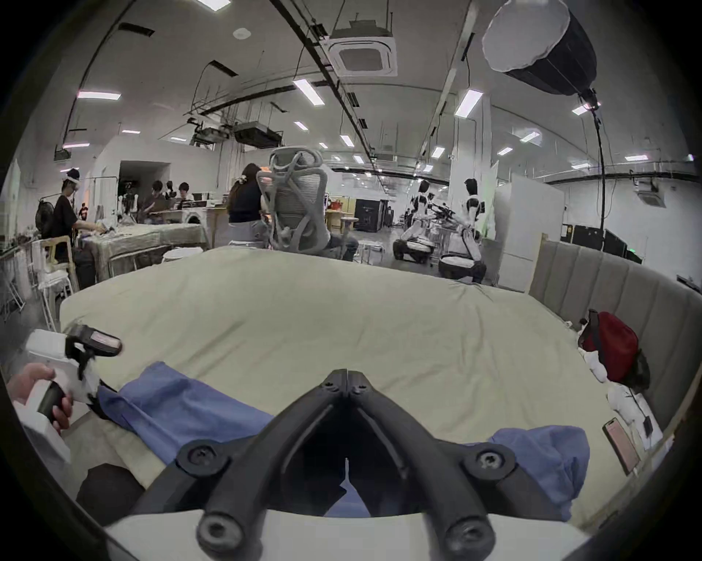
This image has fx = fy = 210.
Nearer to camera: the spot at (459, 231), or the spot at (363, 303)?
the spot at (363, 303)
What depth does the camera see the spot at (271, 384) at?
292 millimeters
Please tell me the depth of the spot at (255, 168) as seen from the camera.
1590 millimeters
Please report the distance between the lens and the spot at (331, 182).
6960 millimeters
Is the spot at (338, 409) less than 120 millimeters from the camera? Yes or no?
yes
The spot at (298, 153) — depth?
1037 millimeters
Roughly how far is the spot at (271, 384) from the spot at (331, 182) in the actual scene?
7647 millimeters
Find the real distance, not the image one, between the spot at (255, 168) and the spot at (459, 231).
2859 millimeters
